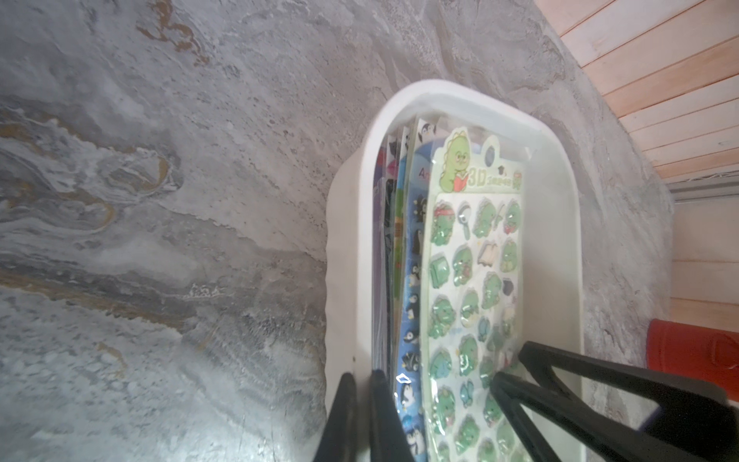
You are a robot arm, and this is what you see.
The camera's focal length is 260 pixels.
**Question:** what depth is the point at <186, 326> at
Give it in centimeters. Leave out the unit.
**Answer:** 11.7

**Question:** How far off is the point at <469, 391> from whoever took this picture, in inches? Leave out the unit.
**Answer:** 5.4

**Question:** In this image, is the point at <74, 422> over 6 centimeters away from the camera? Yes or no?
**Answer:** yes

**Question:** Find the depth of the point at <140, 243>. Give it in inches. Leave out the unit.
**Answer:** 4.3

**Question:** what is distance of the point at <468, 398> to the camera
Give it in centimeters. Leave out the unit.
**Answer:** 13.7

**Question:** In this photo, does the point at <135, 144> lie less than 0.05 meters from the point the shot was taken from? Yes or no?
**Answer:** no

